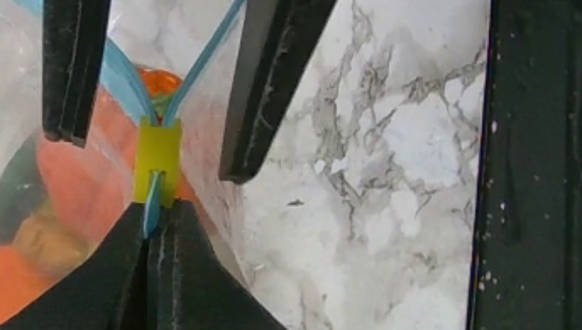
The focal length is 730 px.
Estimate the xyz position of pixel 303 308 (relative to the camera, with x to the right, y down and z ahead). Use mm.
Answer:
(5, 71, 371)

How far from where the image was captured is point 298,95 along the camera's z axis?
428mm

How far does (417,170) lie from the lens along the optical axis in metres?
0.405

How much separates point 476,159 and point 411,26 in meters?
0.094

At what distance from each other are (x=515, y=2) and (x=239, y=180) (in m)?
0.370

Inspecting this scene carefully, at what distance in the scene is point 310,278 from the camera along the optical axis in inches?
14.88

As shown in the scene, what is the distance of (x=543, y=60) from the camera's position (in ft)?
1.428

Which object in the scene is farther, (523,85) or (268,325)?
(523,85)

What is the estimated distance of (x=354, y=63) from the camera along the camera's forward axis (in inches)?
17.21

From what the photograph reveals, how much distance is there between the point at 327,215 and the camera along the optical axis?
1.291 ft

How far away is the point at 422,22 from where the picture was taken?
0.449 meters

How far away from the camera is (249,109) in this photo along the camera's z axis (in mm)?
120

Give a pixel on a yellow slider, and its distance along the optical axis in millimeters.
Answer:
(154, 156), 130 millimeters

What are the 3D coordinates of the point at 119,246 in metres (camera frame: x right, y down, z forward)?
(-0.027, 0.013, 0.113)

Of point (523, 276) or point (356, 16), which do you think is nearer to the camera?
point (523, 276)

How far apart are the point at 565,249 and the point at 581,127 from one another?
2.82 inches

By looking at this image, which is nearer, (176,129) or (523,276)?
(176,129)

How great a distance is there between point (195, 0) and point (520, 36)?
19.7cm
